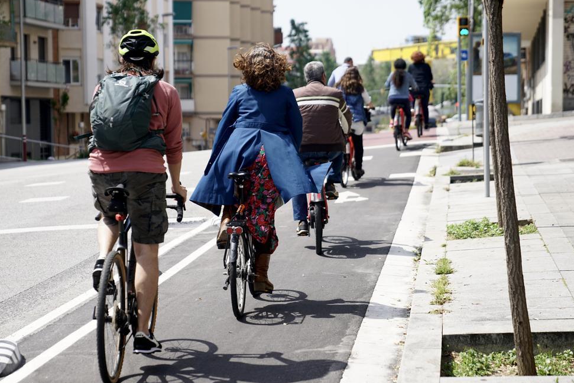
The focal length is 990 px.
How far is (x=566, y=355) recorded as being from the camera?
5378 mm

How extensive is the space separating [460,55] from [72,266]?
1360 inches

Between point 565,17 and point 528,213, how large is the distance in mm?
24015

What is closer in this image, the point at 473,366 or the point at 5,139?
the point at 473,366

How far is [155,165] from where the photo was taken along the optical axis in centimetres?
546

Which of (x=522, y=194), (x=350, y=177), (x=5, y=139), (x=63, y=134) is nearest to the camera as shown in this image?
(x=522, y=194)

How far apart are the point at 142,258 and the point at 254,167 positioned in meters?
1.78

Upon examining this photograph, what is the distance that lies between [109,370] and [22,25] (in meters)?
46.5

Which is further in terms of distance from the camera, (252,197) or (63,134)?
(63,134)

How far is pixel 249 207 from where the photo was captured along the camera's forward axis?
23.5ft

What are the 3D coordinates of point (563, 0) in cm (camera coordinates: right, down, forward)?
(902, -623, 3227)

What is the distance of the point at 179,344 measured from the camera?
6145mm

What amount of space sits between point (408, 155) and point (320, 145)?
10.3m

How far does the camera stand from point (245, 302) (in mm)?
7088

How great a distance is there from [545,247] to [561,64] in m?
26.1

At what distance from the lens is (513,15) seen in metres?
39.9

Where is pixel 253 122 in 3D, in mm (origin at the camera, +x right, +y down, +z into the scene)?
(-245, -504, 7157)

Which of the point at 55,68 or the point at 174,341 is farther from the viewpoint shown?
the point at 55,68

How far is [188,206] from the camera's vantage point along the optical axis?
14.1 metres

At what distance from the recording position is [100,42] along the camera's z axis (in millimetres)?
60642

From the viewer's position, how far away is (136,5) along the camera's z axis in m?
62.3

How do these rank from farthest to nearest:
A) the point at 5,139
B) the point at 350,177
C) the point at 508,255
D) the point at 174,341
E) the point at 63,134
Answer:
the point at 63,134
the point at 5,139
the point at 350,177
the point at 174,341
the point at 508,255

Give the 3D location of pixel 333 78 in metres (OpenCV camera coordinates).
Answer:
(0.73, -1.79, 15.64)
